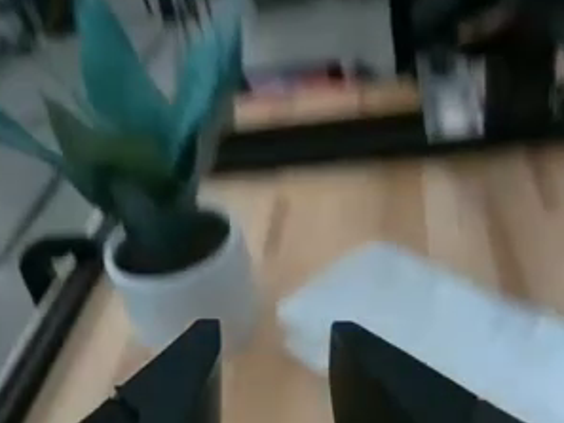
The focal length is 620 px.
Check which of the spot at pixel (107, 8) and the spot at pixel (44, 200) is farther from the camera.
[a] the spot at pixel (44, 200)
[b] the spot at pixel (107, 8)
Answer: a
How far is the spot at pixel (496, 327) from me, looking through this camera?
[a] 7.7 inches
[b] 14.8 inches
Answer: b
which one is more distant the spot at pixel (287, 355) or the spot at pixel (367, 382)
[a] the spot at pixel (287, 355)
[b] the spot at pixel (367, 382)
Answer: a
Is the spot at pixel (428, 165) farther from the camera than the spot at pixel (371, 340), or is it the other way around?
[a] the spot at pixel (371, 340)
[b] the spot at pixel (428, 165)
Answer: b
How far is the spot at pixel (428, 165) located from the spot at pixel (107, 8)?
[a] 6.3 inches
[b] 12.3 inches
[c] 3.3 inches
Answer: b
